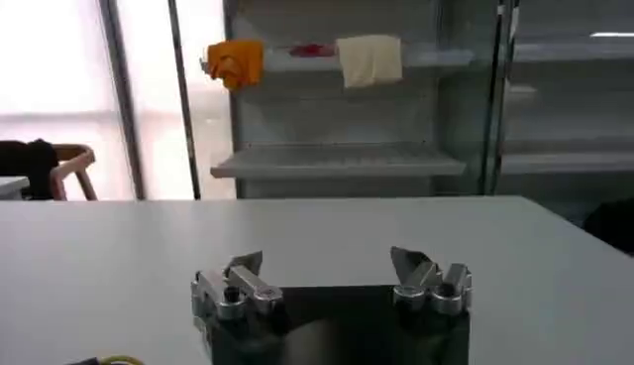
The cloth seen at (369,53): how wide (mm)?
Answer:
About 189 mm, judging by the image.
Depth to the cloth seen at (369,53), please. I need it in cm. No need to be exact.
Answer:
I'd estimate 104 cm.
